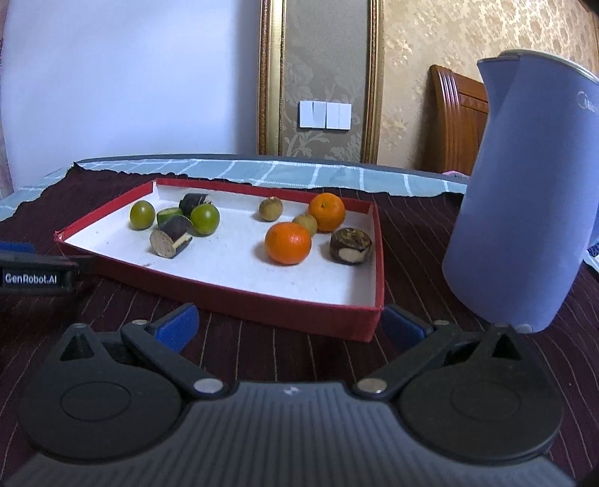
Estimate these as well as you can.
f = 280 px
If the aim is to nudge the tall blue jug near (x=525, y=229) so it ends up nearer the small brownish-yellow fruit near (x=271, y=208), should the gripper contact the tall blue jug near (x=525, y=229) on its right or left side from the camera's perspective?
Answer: right
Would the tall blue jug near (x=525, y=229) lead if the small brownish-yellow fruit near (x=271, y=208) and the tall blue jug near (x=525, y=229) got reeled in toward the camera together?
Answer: yes
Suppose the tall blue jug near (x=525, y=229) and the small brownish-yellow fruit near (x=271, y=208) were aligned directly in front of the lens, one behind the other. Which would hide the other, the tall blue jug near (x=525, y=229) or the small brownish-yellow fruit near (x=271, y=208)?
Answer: the tall blue jug
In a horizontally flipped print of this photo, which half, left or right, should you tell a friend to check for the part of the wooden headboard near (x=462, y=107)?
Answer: left
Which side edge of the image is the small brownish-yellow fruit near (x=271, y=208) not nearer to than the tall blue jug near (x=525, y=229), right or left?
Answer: right
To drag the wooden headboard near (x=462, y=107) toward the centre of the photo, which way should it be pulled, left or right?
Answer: left
